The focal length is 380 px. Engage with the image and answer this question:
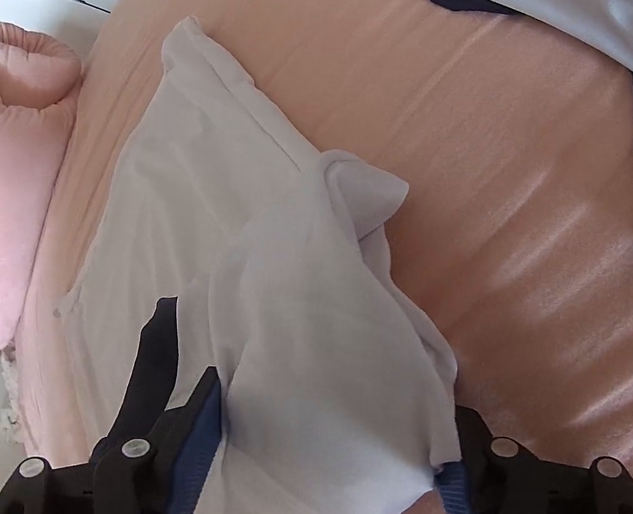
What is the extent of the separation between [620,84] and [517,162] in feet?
0.123

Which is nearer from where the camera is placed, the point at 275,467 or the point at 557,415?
the point at 557,415

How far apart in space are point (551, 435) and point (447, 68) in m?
0.101

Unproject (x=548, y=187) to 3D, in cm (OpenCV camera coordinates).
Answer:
(5.3, -1.7, 7.4)

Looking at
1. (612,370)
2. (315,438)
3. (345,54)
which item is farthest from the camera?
(345,54)

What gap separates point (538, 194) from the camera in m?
0.075

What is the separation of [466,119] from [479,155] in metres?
0.012

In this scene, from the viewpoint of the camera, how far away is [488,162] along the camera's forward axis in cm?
8.5

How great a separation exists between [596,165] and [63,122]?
846mm

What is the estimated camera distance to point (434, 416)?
0.078 m

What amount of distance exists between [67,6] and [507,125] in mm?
1909

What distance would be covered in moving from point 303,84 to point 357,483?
0.451 feet

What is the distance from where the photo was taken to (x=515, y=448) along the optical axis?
0.067 m

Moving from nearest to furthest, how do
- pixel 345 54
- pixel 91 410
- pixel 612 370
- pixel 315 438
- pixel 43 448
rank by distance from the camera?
pixel 612 370
pixel 315 438
pixel 345 54
pixel 91 410
pixel 43 448

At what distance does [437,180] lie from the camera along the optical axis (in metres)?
0.095

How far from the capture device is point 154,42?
30.9 centimetres

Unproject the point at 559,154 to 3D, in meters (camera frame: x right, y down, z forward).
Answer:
(0.056, -0.025, 0.072)

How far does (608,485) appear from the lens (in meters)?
0.048

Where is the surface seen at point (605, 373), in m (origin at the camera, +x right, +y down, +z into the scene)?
(0.061, 0.024, 0.060)

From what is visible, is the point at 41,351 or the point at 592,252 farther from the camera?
the point at 41,351

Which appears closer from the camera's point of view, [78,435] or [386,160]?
[386,160]

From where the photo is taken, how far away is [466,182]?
89 millimetres

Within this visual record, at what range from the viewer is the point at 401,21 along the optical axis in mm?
109
